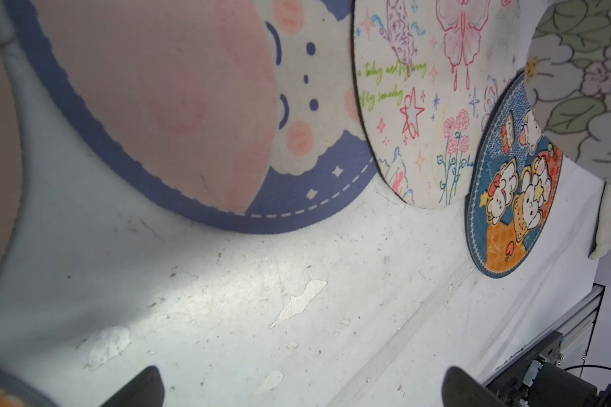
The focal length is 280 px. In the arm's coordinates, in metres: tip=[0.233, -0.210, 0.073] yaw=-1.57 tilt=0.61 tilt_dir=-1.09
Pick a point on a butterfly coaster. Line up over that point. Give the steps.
Butterfly coaster: pixel (427, 92)
Going straight down, the gripper lands at: (251, 312)
Gap right in the image ≈ 0.119 m
Gap up in the image ≈ 0.110 m
Image right, in the arm's axes = (cos(yaw), sin(yaw)) = (cos(-1.57), sin(-1.57)) = (0.001, -1.000)
Image up, in the arm's axes = (-sin(yaw), cos(yaw)) = (1.000, 0.001)
Move = gap right × image right + gap up × image up = 0.119 × (0.001, -1.000) + 0.110 × (1.000, 0.001) = (0.110, -0.119) m
Target = tip + move = (0.233, -0.210) + (0.110, -0.119) = (0.343, -0.329) m
Distance to move = √(0.110² + (-0.119)²) = 0.162 m
Lined up already (within 0.02 m)? 0.162 ≥ 0.02, so no
